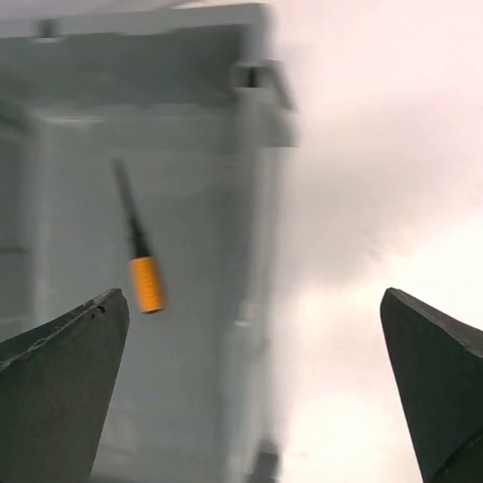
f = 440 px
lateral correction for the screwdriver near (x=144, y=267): Left.
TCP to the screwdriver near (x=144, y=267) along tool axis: 174 mm.
